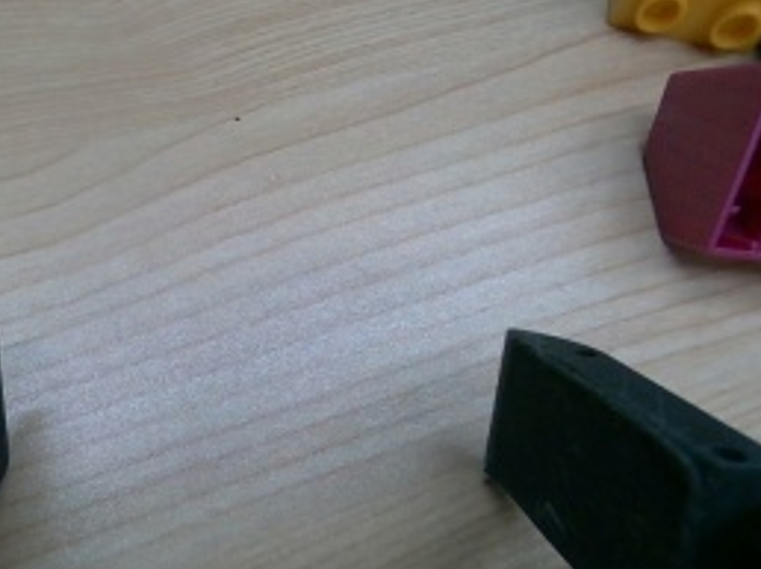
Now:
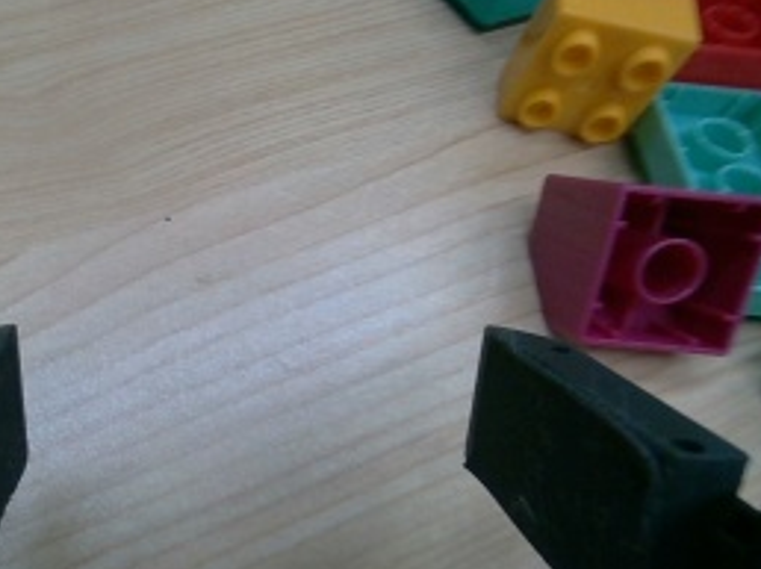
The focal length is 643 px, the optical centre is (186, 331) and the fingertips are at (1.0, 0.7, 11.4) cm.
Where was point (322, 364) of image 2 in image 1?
[404, 271]
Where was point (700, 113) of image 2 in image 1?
out of view
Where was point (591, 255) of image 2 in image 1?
[729, 154]
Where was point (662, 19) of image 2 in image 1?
out of view
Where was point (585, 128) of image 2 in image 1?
[715, 31]
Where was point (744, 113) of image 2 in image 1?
out of view
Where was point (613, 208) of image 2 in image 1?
out of view
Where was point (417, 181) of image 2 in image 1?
[515, 88]
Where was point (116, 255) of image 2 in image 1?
[180, 153]
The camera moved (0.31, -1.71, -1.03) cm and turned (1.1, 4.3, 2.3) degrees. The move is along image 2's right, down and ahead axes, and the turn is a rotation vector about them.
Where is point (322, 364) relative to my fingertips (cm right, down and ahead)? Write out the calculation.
Same point in image 1: (404, 271)
Lens distortion: small
Without the rotation = (404, 271) rotated by (-1.1, -4.3, -2.3) degrees = (349, 277)
Disparity in y = 277 - 364 = -87 px
Pixels from centre = 277 - 331 = -54 px
Depth = (focal length * move down - pixels from centre * move ahead) / disparity = (643 * (-1.71) - (-54) * (-1.03)) / (-87) = (-1099.53 - 55.62) / (-87) = -1155.15 / (-87) = 13.3 cm
Right of the camera = (x - centre x) * depth / focal length = (322 - 186) * 13.3 / 643 = 2.8 cm
Down from the camera = (y - centre y) * depth / focal length = (364 - 331) * 13.3 / 643 = 0.7 cm
From the fingertips = (right, down, depth) - fingertips = (2.8, 0.7, 13.3) - (1.0, 0.7, 11.4) = (1.8, 0.0, 1.9) cm
Between the fingers? no
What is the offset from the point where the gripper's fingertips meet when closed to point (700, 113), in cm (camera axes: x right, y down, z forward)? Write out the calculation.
Same point in image 1: out of view, so can't triangulate
Depth by eye ~ 16.5 cm
Right of the camera ~ 13.4 cm
Down from the camera ~ -5.7 cm
From the fingertips = (right, down, depth) - fingertips = (13.4, -5.7, 16.5) - (1.0, 0.7, 11.4) = (12.4, -6.4, 5.1) cm
Between the fingers? no
